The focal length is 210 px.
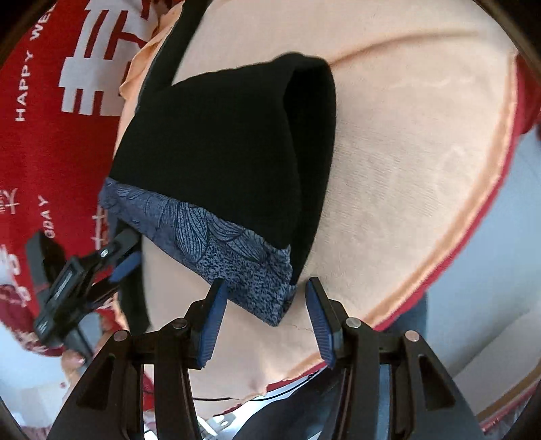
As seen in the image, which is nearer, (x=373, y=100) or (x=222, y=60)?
(x=373, y=100)

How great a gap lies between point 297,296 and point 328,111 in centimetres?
12.0

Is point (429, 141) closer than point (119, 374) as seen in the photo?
No

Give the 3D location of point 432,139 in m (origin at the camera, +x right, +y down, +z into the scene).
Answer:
(0.095, -0.052, 0.082)

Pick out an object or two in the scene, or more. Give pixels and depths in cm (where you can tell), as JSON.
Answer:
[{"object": "sheet", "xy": [406, 169], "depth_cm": 9.5}, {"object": "pants", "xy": [220, 152]}]

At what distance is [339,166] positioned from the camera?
117mm

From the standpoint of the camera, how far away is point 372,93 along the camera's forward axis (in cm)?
9.4

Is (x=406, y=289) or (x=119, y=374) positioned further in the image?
(x=406, y=289)

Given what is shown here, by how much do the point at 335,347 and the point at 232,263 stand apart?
8.8 cm

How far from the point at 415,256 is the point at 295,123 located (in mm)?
105

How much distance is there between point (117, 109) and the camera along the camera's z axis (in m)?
0.281

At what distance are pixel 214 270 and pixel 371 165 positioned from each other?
126mm

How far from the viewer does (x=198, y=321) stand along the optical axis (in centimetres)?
8.0

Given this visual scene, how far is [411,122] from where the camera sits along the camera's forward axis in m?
0.086

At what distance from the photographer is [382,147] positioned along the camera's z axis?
10.0 cm

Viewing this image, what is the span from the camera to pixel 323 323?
8.1cm

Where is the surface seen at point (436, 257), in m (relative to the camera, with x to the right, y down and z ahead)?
(0.096, 0.015, 0.088)

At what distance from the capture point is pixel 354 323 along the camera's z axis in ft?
0.245
